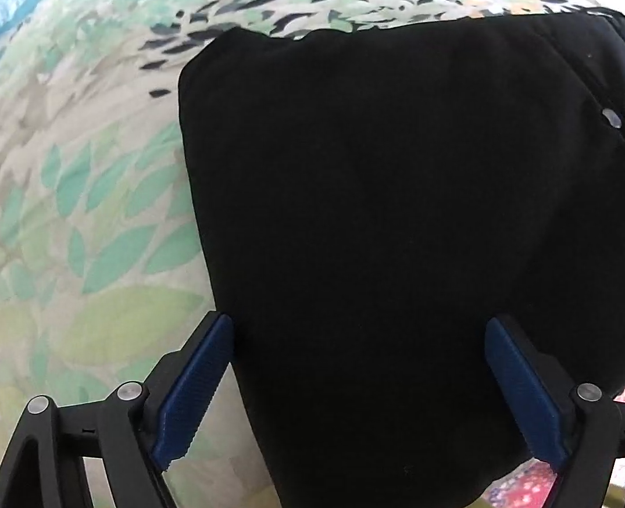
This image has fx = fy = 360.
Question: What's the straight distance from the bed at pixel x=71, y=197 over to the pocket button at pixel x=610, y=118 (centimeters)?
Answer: My estimate is 32.8 centimeters.

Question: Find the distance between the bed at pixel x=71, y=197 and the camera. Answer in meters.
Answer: The depth is 0.210 meters.

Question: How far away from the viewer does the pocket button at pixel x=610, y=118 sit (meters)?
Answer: Roughly 0.118 meters from the viewpoint.

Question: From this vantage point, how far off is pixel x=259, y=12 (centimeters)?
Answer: 28.5 centimeters.

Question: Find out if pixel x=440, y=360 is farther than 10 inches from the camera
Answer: No

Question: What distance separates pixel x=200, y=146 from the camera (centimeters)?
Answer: I'd estimate 16.6 centimeters.

